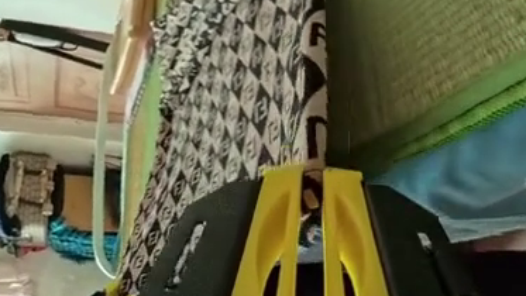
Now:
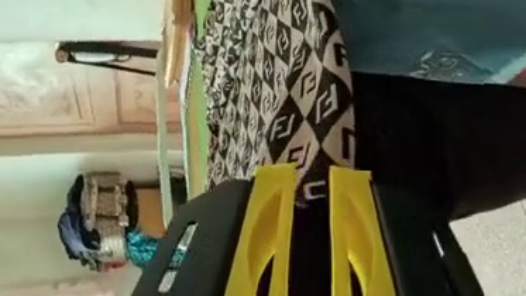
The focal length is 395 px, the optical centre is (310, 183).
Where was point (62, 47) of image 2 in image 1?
[4, 24]
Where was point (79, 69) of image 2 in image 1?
[19, 49]
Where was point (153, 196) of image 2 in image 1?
[82, 183]
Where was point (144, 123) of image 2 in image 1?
[83, 109]
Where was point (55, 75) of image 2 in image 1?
out of view
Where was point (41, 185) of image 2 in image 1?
out of view
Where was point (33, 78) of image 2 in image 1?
out of view
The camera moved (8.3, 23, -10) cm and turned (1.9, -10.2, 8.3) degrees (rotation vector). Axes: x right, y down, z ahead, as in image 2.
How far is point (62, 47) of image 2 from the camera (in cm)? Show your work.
Same point in image 1: (4, 24)
Lens distortion: too large to triangulate
Depth by eye ≈ 182.5 cm
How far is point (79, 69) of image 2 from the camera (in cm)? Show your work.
Same point in image 1: (19, 49)
Lens distortion: too large to triangulate
Depth by eye ≈ 212.5 cm
